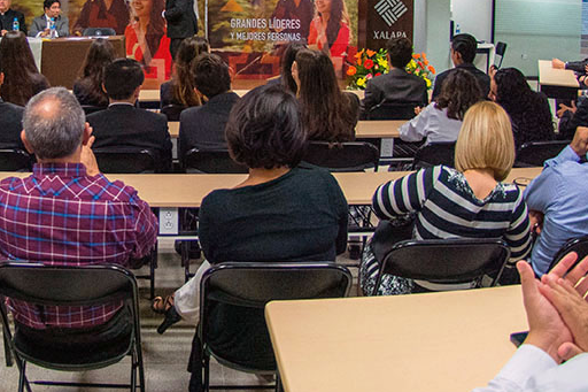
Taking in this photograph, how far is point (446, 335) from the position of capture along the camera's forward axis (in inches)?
66.6

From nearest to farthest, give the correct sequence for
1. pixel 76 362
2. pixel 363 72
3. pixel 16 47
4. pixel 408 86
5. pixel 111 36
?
pixel 76 362
pixel 16 47
pixel 408 86
pixel 363 72
pixel 111 36

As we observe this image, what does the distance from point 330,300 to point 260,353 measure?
655mm

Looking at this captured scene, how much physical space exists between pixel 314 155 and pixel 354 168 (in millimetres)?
289

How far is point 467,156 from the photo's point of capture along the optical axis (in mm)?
2592

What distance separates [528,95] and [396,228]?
2.42m

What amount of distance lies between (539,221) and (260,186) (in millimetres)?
1335

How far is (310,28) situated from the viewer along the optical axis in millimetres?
11909

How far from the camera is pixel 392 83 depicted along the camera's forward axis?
5.82 metres

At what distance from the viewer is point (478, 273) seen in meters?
2.62

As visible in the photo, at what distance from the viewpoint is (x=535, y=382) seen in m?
1.02

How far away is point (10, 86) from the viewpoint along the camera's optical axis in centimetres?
469

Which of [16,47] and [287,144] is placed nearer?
[287,144]

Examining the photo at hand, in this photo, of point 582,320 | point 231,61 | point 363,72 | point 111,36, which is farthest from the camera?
point 231,61

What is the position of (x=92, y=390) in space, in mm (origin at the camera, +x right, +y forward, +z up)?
(-798, 2936, -772)

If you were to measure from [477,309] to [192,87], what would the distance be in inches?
142

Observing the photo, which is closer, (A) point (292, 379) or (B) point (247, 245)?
(A) point (292, 379)

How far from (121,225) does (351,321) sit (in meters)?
0.90

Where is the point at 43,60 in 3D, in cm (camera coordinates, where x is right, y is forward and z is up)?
(-241, 700, 131)

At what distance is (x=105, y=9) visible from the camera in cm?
1117

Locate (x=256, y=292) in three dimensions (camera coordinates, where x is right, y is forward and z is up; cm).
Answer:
(-11, 222, -28)

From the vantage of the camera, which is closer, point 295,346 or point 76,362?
point 295,346

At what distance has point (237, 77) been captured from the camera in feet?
38.0
